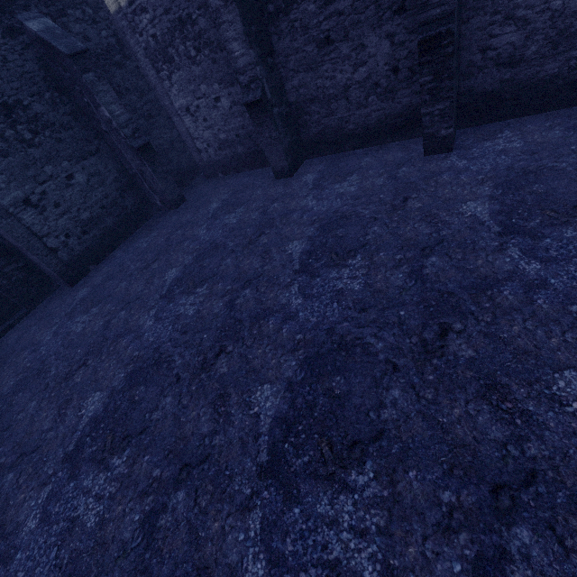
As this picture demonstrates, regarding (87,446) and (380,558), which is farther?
(87,446)

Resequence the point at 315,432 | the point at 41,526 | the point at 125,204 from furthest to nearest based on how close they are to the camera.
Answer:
the point at 125,204 > the point at 41,526 > the point at 315,432

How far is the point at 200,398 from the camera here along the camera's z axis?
4.26 metres

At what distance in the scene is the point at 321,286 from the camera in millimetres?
5016

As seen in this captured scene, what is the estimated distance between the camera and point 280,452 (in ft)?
10.9

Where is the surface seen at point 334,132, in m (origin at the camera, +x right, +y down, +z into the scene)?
(1.36, -4.60, 8.48)

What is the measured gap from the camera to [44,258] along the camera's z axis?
8.34m

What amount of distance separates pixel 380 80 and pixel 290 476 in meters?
8.51

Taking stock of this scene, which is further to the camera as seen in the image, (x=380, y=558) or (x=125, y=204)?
(x=125, y=204)

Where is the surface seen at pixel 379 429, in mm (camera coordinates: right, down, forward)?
(980, 1526, 3121)

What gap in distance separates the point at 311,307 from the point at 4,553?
16.8 ft

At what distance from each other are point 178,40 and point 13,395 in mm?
10052

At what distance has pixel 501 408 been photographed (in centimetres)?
286

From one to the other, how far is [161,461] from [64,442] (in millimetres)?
2104

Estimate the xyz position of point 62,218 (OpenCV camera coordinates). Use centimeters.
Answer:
(-677, -209, 865)

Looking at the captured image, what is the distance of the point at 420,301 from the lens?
4.07 metres

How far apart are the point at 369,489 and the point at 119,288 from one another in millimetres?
7566

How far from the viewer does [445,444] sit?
282 cm

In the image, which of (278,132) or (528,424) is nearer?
(528,424)

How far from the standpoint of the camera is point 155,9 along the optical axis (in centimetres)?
802

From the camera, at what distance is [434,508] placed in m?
2.53

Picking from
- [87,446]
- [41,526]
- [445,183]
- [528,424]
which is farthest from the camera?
[445,183]

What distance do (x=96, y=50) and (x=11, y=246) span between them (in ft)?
21.8
